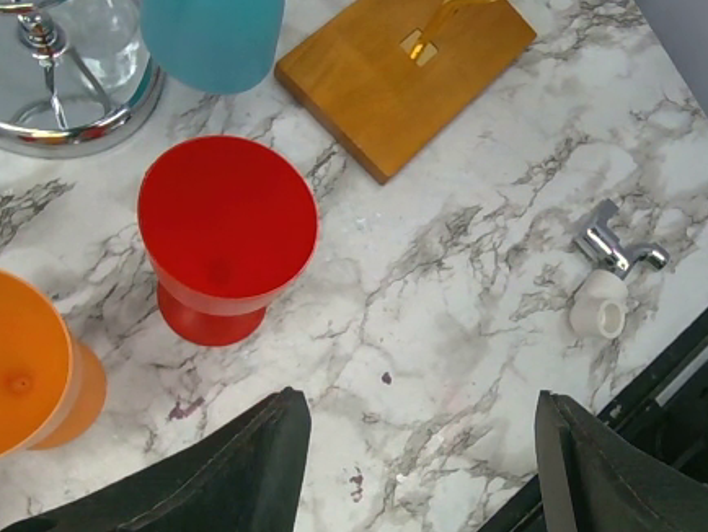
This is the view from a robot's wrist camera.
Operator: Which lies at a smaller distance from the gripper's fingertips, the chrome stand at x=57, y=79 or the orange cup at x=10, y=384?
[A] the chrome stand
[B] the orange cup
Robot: B
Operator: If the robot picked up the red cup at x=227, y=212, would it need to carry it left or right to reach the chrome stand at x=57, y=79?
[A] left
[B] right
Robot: A
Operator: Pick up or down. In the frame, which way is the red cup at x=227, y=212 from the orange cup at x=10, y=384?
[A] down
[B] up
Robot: B
